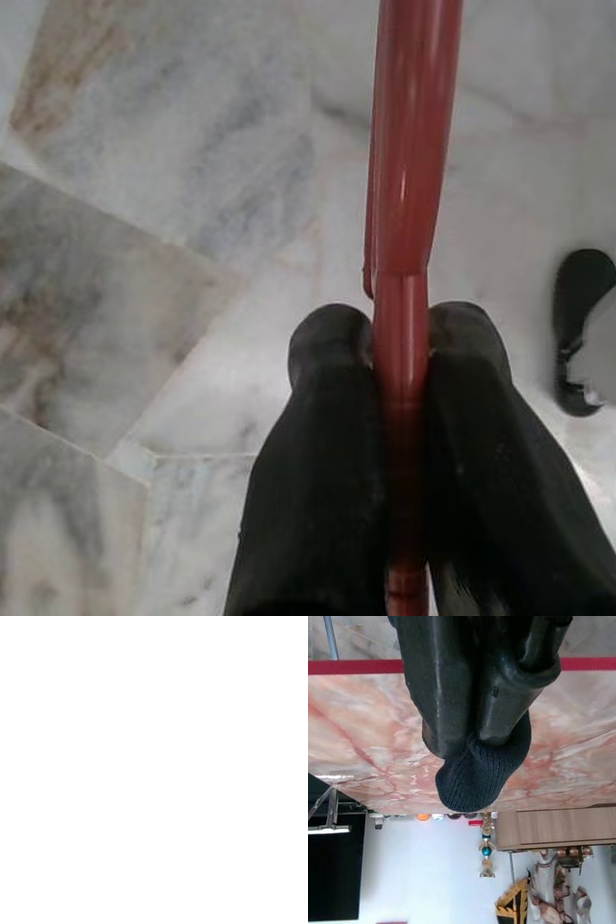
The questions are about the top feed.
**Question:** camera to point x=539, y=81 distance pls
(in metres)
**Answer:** About 0.572 metres.

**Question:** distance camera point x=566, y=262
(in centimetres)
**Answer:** 58.7 centimetres.

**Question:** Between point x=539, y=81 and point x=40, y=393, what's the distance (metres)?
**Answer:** They're about 0.777 metres apart.

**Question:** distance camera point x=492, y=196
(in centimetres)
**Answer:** Somewhere near 60.3 centimetres.

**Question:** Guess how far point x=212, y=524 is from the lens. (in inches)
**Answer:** Somewhere near 29.1 inches.

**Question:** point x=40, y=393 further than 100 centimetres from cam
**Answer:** nope

